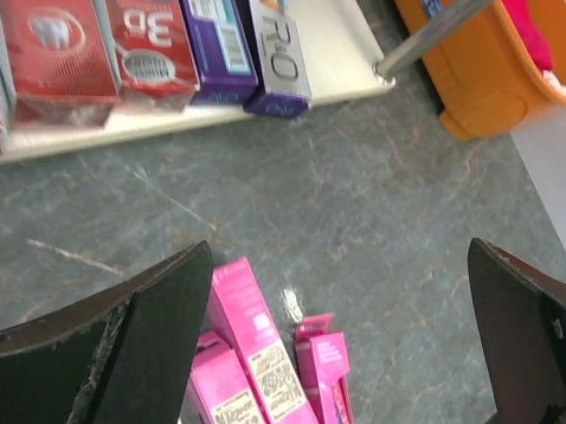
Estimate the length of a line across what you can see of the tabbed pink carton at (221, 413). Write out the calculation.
Real span: about 3.9 cm
Edges: (203, 422), (254, 400)
Span in the image = sqrt((254 - 203)^2 + (422 - 400)^2) = 56 px
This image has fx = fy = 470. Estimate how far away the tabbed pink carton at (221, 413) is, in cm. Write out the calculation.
Distance = focal length * real span / span in the image = 470 * 3.9 / 56 = 32.7 cm
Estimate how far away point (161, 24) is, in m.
0.338
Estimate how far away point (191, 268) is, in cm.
13.0
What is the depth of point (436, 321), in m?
0.550
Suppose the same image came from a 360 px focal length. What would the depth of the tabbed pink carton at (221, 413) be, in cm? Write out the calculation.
Distance = focal length * real span / span in the image = 360 * 3.9 / 56 = 25.1 cm
